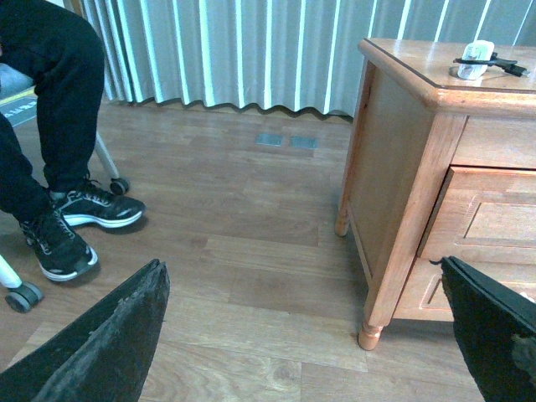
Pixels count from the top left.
required lateral move for the drawer at [492, 141]	Right
the drawer at [492, 141] camera range	398 mm
